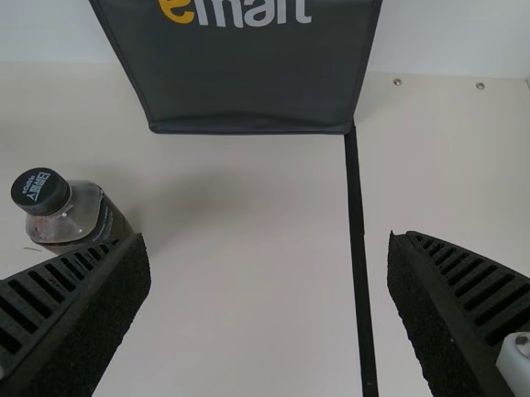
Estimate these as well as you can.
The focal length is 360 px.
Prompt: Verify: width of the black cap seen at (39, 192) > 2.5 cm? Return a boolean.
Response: true

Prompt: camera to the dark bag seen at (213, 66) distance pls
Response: About 41.5 cm.

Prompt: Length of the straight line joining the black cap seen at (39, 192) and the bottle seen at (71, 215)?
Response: roughly 3.4 cm

